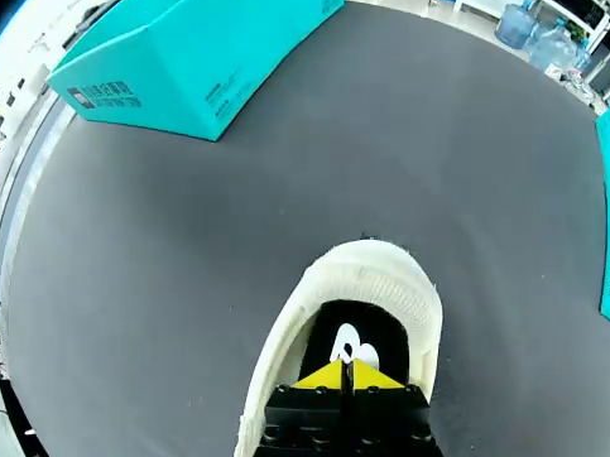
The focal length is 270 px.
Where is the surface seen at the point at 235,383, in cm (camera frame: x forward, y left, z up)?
(17.2, 5.7, -11.3)

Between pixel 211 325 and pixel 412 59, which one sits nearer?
pixel 211 325

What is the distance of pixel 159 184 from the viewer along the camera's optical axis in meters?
0.237

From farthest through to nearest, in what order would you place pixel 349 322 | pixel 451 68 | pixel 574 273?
pixel 451 68 > pixel 574 273 > pixel 349 322

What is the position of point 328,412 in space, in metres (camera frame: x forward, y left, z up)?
(0.064, -0.005, -0.053)

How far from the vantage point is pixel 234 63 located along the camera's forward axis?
20.1cm

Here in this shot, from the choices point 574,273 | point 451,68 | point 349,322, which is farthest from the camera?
point 451,68

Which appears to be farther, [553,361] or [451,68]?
[451,68]

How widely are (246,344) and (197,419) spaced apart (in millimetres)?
89

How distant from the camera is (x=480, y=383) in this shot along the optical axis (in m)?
0.141

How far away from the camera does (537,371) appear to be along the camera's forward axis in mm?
131

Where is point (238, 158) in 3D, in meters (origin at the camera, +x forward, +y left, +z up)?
(0.228, 0.061, 0.063)

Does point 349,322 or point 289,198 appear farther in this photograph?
point 289,198

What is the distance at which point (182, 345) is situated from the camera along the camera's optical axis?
0.615 feet

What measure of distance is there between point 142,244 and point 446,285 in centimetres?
26.7

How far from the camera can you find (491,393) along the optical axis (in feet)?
0.446

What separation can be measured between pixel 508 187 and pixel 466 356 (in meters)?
0.151

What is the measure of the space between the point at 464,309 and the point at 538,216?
4.69 inches

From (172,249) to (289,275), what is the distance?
0.363ft

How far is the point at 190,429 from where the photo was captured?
16.5cm

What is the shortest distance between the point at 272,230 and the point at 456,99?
0.222m

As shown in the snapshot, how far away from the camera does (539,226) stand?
0.167 metres

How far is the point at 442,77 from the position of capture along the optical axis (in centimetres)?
22.8
